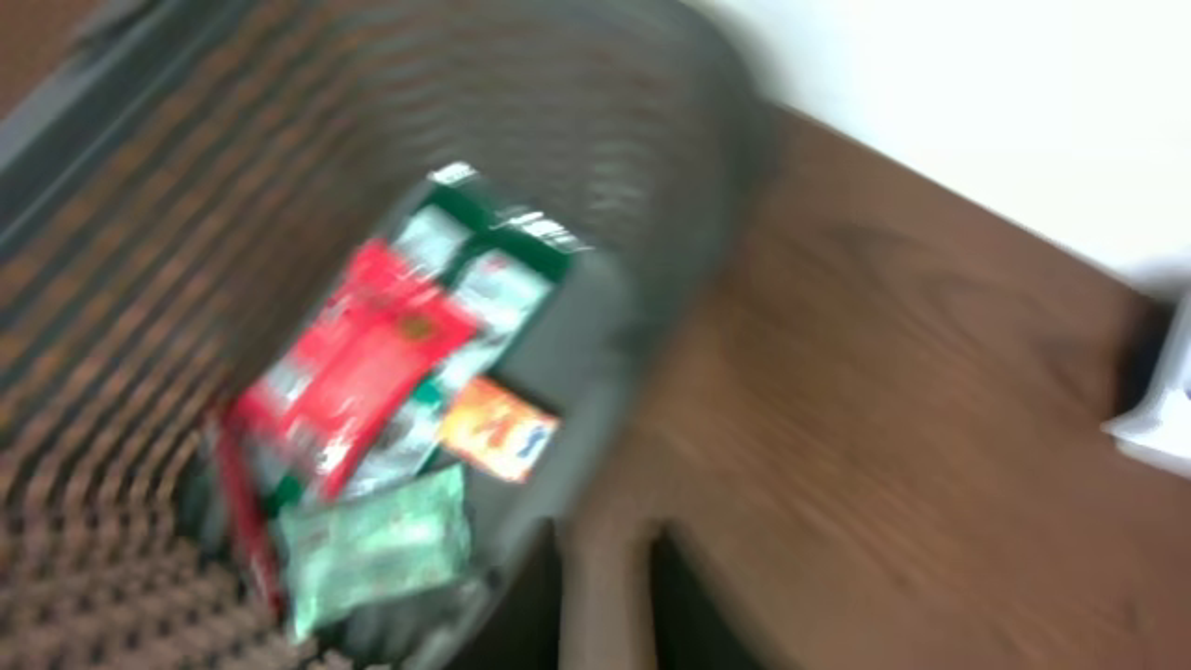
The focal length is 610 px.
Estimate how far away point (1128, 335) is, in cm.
53.2
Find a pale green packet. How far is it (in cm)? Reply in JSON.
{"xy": [378, 548], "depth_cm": 41.8}
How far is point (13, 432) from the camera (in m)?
0.324
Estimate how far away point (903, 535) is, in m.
0.483
